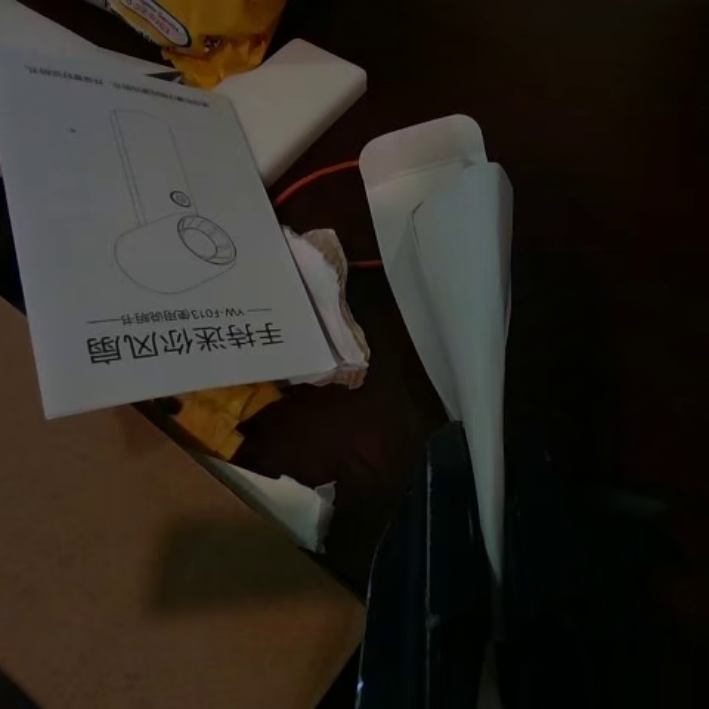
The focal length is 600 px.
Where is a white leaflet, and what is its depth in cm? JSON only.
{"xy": [160, 237], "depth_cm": 12.4}
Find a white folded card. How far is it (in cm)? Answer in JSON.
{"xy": [455, 324], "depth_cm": 9.7}
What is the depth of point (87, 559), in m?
0.101
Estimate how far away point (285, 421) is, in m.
0.125
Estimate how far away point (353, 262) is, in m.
0.150
